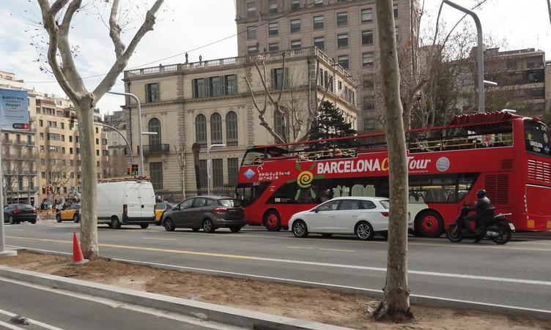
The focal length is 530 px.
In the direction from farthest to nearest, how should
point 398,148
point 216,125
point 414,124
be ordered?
point 216,125, point 414,124, point 398,148

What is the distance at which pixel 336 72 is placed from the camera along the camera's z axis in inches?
2264

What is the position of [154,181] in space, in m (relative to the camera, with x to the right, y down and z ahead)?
(-14.64, 1.94, 64.19)

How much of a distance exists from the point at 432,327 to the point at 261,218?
18.1 meters

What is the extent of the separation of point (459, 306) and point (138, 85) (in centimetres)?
6206

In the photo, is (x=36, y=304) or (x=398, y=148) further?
(x=36, y=304)

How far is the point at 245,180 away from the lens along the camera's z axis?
24.6m

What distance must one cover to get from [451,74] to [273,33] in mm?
43737

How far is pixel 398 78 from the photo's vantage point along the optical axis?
6.66 metres

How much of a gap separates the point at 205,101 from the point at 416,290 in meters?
54.5

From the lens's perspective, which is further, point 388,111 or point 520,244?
point 520,244

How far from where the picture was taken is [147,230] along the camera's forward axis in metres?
25.0

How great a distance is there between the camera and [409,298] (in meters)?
7.58

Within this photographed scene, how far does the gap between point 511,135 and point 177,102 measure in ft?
164

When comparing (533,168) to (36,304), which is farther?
(533,168)

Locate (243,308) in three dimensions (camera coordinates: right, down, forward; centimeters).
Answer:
(-45, 200, 745)

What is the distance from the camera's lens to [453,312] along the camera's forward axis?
23.0 ft

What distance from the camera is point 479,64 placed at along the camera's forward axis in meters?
19.9

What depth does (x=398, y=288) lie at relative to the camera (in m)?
6.49

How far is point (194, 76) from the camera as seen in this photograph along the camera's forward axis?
205 ft

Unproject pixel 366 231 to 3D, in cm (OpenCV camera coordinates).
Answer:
(305, 223, 1793)

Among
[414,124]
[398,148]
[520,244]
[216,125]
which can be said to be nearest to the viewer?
[398,148]

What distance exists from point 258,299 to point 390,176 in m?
2.96
